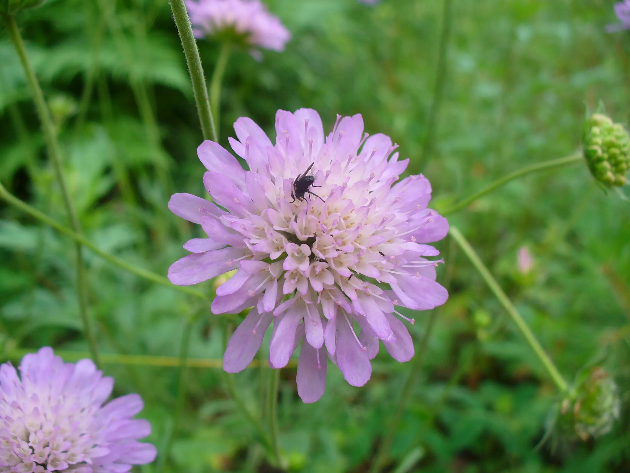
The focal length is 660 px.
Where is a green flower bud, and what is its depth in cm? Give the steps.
Location: (590, 405)
Edge pixels: (575, 434), (607, 372)
Size in pixels = √((607 − 575)² + (434 − 372)²) = 70 px
Physical size ≈ 1.1 cm
Distance = focal length × physical size ÷ size in pixels = 660 × 1.1 ÷ 70 = 10.4 cm
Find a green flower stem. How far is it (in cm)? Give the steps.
Location: (509, 308)
Edge pixels: (451, 225), (566, 390)
Size in pixels = √((566 − 451)² + (390 − 225)²) = 201 px
Physical size ≈ 3.3 cm
Distance = focal length × physical size ÷ size in pixels = 660 × 3.3 ÷ 201 = 10.8 cm
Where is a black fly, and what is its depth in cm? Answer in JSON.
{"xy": [303, 186], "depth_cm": 8.1}
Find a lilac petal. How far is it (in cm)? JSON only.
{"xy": [202, 266], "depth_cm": 8.2}
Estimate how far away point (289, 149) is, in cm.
8.5
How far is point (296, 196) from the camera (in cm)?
8.2
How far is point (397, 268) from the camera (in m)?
0.087
